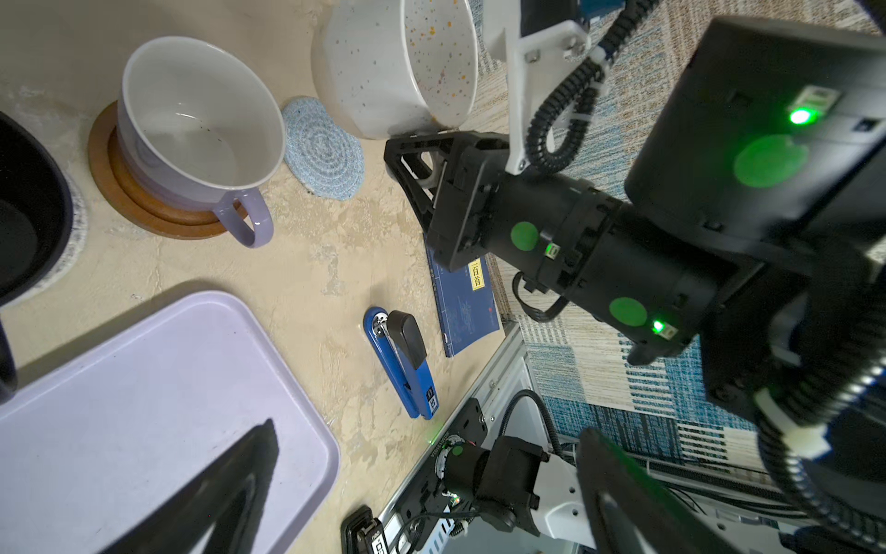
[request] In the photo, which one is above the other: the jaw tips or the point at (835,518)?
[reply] In the photo, the jaw tips are above the point at (835,518).
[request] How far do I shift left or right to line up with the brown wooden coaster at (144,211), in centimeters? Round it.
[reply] Maybe 21 cm left.
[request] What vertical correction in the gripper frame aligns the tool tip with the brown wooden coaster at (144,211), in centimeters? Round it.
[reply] Move 2 cm up.
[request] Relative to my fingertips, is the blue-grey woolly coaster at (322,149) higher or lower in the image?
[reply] In the image, the blue-grey woolly coaster at (322,149) appears higher than the fingertips.
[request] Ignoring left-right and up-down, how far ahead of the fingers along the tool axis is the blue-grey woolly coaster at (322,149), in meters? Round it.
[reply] 0.30 m along the approach axis.
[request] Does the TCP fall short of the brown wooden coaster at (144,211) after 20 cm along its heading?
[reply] No.
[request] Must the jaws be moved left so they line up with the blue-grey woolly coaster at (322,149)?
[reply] Yes.
